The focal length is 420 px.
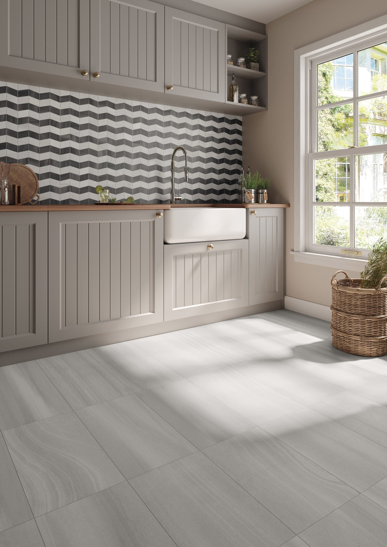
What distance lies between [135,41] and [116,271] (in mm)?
1660

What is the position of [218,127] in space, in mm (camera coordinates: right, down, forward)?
(237, -1397, 3996)

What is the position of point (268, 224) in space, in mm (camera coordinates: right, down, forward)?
(650, -426, 3633)

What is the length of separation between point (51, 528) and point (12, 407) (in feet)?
2.87

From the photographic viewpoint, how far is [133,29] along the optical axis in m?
2.97

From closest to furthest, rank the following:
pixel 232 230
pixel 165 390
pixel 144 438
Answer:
pixel 144 438 < pixel 165 390 < pixel 232 230

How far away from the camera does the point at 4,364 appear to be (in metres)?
2.51

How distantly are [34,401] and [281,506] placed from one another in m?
1.29

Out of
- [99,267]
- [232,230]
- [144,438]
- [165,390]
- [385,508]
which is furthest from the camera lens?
[232,230]

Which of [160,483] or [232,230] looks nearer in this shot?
[160,483]

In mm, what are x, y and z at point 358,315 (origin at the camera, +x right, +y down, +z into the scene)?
(1035, 265, 2615)

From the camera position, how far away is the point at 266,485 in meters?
1.41

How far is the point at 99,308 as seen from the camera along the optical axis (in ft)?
9.13

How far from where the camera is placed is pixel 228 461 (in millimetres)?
1553

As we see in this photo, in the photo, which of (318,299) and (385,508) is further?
(318,299)

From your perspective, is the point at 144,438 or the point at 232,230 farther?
the point at 232,230

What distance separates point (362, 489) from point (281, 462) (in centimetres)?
28

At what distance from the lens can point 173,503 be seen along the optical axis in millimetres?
1332

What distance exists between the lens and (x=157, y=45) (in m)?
3.08

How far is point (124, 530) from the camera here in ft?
4.01

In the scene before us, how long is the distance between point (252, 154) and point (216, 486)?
3.27 m

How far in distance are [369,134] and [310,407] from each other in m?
2.13

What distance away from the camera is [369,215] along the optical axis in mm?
3135
